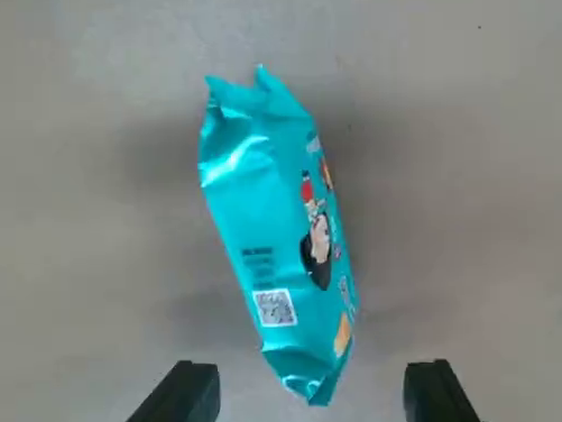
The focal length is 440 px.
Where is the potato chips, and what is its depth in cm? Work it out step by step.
Position in the image: (277, 244)
Endpoints: (236, 84), (332, 396)
Size in the image = √((332 − 236)² + (396 − 84)²) = 326 px
Physical size ≈ 12.2 cm
Distance from the camera = focal length × physical size ÷ size in the image = 440 × 12.2 ÷ 326 = 16.5 cm
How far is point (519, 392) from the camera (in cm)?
25.2
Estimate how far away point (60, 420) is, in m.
0.212
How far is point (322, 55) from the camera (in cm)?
17.9
